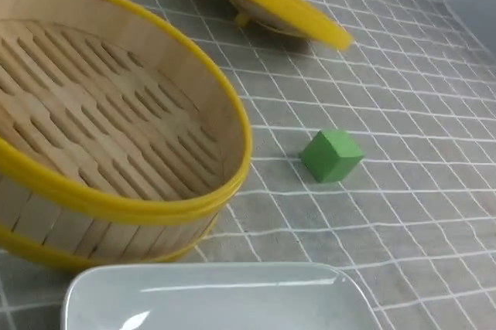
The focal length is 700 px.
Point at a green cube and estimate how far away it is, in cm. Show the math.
Location: (331, 154)
Endpoints: (312, 174), (350, 136)
Size in pixels = sqrt((350 - 312)^2 + (174 - 136)^2) = 54 px
True size: about 4.7 cm
Depth = focal length * true size / size in pixels = 700 * 4.7 / 54 = 60.9 cm
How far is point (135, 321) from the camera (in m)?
0.41
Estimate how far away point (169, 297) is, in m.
0.44
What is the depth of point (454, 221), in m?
0.69
